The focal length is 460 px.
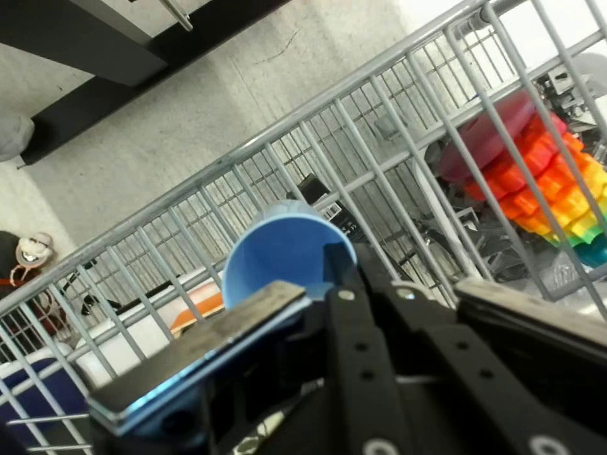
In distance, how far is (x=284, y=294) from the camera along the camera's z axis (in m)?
0.122

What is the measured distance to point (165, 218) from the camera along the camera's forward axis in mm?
902

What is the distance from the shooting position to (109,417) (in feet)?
0.255

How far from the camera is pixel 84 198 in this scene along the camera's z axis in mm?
951

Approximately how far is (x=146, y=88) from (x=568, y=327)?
83.7 centimetres

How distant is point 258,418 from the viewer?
11.3 centimetres

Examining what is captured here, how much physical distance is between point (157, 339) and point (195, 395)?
2.077 feet

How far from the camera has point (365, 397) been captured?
7.9cm

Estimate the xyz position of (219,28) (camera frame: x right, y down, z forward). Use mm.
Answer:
(-148, -349, 805)

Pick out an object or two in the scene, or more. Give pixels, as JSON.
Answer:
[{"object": "small light-blue cup", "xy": [274, 256]}, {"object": "wire shelf", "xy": [334, 98]}]

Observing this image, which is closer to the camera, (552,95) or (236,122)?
(552,95)

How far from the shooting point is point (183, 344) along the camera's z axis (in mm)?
101

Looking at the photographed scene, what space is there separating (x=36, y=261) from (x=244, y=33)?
24.84 inches

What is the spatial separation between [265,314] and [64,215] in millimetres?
983

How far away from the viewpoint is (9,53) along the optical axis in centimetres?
89.8

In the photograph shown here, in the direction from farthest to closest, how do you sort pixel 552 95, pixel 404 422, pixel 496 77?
pixel 496 77
pixel 552 95
pixel 404 422

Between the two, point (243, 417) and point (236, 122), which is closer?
point (243, 417)

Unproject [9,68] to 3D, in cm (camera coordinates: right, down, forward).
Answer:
(-59.7, -32.3, 90.3)
